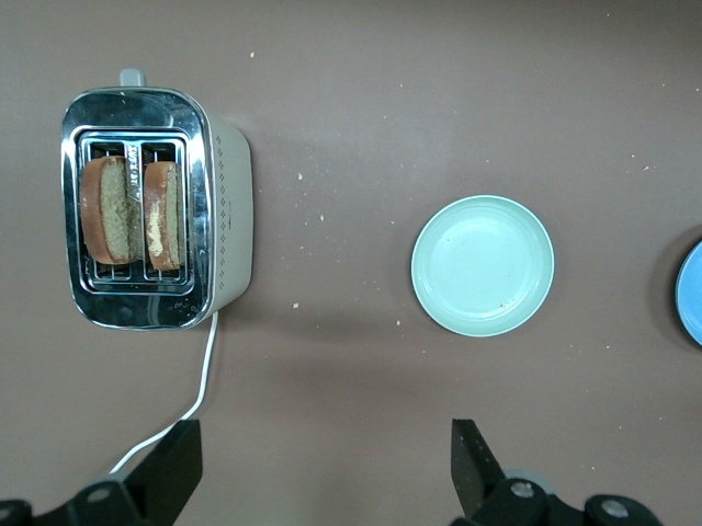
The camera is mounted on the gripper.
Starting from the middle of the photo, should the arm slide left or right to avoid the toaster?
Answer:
right
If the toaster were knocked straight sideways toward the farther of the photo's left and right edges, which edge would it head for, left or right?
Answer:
right
